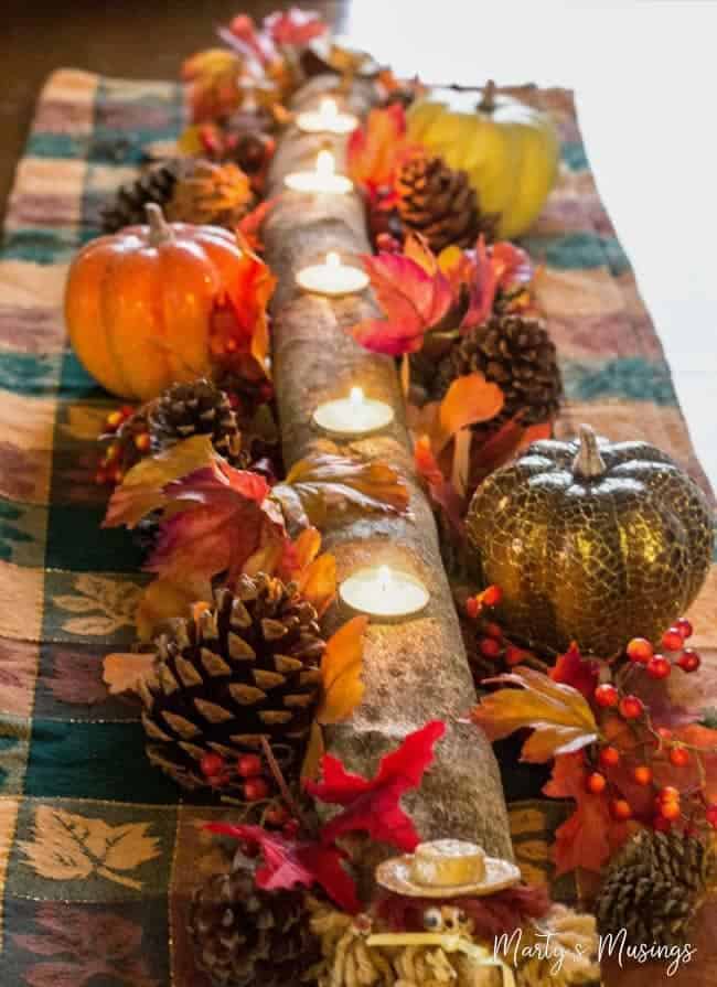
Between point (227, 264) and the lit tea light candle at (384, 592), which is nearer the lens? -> The lit tea light candle at (384, 592) sits closer.
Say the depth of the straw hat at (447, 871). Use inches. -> It's 34.7 inches away.
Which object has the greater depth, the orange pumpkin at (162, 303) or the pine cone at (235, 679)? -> The orange pumpkin is more distant.
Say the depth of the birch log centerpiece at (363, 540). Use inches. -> Estimated at 42.6 inches.
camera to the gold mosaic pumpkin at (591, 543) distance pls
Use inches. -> Estimated at 41.5 inches.
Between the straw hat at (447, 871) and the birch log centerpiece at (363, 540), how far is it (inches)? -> approx 9.1 inches
